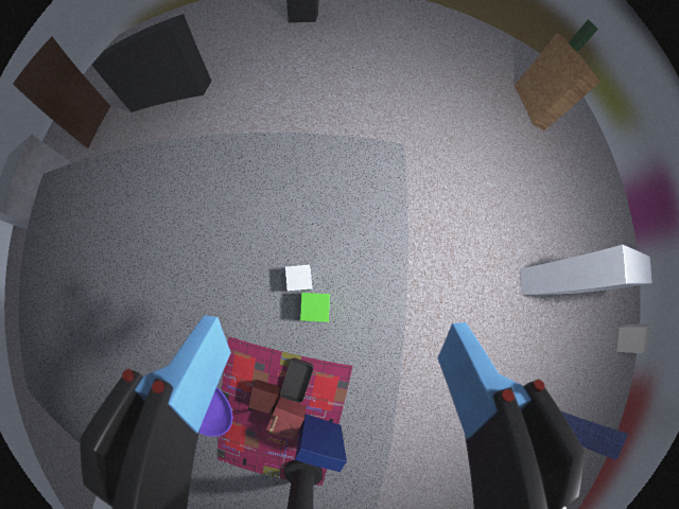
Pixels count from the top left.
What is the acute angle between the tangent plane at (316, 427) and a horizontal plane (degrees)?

90

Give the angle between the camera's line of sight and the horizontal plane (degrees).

79

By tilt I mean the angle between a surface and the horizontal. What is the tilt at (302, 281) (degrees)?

0

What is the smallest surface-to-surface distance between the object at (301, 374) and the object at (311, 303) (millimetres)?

87

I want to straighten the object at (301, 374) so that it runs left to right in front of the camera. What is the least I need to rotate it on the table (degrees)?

72

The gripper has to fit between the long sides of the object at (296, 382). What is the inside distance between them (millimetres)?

47

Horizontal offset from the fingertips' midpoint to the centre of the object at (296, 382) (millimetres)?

169

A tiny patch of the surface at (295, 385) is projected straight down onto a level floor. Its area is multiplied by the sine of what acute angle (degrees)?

90

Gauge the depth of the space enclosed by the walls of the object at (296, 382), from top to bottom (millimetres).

15

